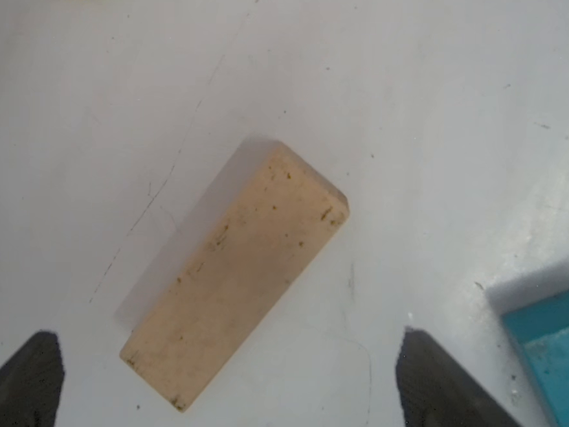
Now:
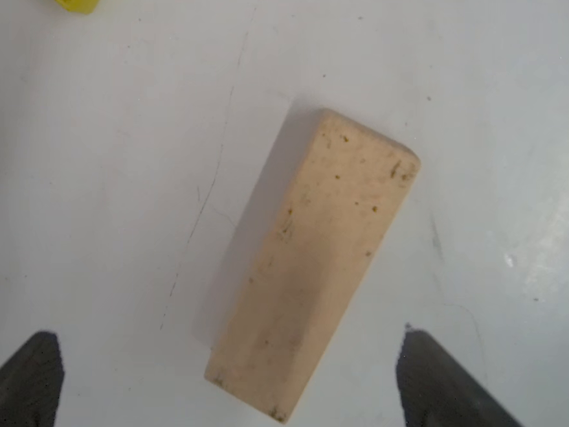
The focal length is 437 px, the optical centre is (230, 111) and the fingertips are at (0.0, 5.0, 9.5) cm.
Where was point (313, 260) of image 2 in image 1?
[237, 275]
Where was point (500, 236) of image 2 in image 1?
[407, 292]
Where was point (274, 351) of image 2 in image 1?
[186, 347]
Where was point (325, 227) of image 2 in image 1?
[255, 249]
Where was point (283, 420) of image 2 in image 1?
[182, 409]
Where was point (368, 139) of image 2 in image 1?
[309, 181]
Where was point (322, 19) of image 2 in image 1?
[294, 61]
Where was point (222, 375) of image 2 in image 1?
[135, 357]
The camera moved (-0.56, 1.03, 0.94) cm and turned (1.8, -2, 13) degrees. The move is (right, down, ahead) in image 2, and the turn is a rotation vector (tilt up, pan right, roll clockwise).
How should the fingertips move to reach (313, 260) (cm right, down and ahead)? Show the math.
In image 1: (237, 275)
Lens distortion: small, but non-square pixels can throw off triangulation
Depth by eye ≈ 12.7 cm
Right of the camera ≈ 2.4 cm
Down from the camera ≈ 4.1 cm
From the fingertips = (right, down, depth) - fingertips = (2.4, 4.1, 12.7) - (0.0, 5.0, 9.5) = (2.4, -0.9, 3.2) cm
Would the fingertips close on that exact spot? no
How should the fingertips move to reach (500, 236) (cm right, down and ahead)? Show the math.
In image 1: (407, 292)
Lens distortion: small
Corrected for the turn = (407, 292) rotated by (-1.8, 2, -13) degrees = (466, 264)
Parallax in x = 466 - 500 = -34 px
Pixels from centre = 466 - 230 = 236 px
Depth = (focal length × move right - pixels from centre × move ahead) / parallax = (437 × (-0.56) - 236 × 0.94) / (-34) = (-244.72 - 221.84) / (-34) = -466.56 / (-34) = 13.7 cm
Right of the camera ≈ 8.5 cm
Down from the camera ≈ 3.7 cm
From the fingertips = (right, down, depth) - fingertips = (8.5, 3.7, 13.7) - (0.0, 5.0, 9.5) = (8.5, -1.3, 4.2) cm
Would the fingertips close on that exact spot? no
